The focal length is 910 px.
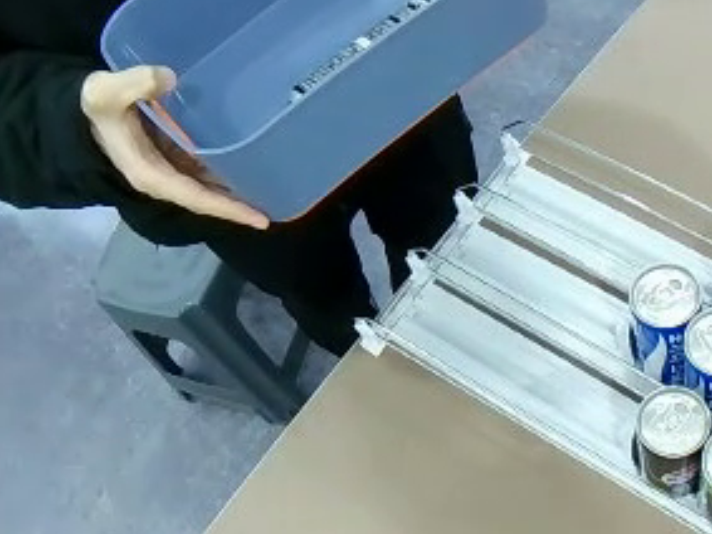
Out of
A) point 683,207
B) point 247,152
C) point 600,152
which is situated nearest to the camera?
point 247,152

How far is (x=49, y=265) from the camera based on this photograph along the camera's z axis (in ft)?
7.405

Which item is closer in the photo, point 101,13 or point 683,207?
point 101,13

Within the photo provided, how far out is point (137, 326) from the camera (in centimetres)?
160.7

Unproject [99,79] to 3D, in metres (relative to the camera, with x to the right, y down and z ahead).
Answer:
(-0.175, -0.129, 0.593)

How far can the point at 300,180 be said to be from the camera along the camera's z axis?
0.604 meters

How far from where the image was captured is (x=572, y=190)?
32.61 inches

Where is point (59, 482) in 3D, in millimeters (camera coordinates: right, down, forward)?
(-687, 466, 1948)

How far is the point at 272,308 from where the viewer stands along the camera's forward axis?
1898 millimetres

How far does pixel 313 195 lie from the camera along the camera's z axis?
623 mm

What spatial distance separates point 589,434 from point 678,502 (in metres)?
0.095

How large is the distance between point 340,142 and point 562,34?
1664 mm

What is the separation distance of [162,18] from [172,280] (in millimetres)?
933

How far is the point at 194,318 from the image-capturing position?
152.8 cm

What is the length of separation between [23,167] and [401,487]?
0.407m

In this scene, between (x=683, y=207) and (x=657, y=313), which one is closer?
(x=657, y=313)

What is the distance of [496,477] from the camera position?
0.728 m

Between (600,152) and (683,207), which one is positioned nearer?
(683,207)

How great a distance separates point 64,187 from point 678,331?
18.54 inches

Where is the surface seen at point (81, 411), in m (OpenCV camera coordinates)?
(-0.641, 0.316, 2.015)

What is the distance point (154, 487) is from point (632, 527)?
1385 millimetres

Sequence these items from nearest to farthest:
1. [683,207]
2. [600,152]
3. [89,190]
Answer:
1. [89,190]
2. [683,207]
3. [600,152]

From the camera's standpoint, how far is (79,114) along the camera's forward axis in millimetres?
626
